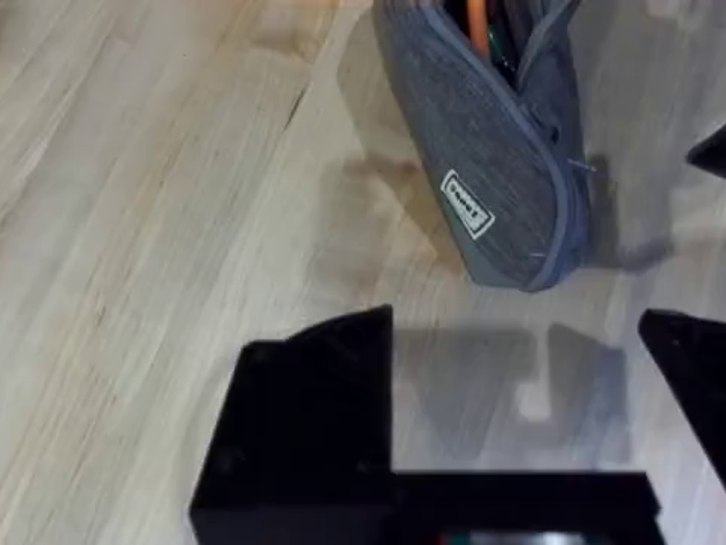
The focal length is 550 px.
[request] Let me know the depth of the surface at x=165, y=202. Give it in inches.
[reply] approximately 13.9 inches
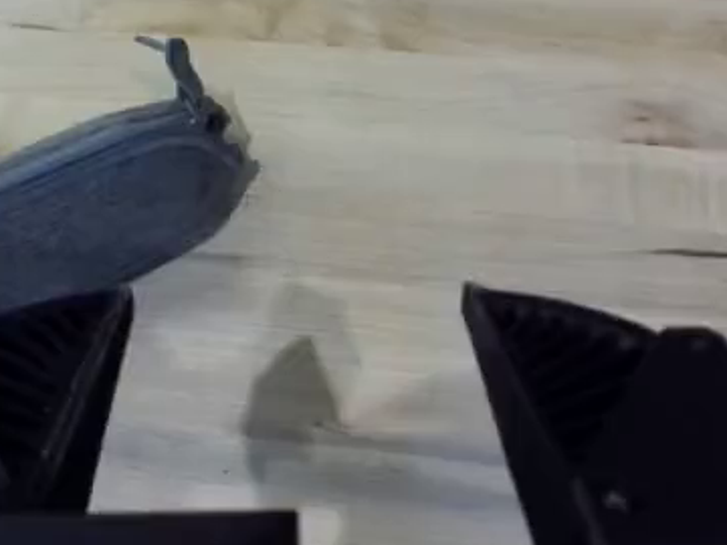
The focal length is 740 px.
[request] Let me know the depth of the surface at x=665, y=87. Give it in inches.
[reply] approximately 16.8 inches
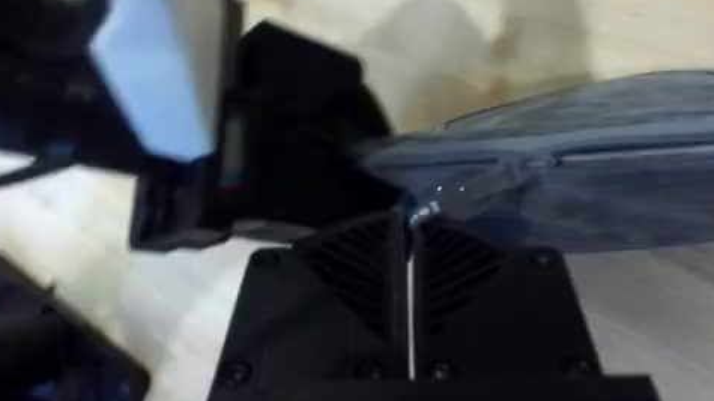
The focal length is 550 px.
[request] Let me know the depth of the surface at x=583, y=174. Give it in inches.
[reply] approximately 8.1 inches
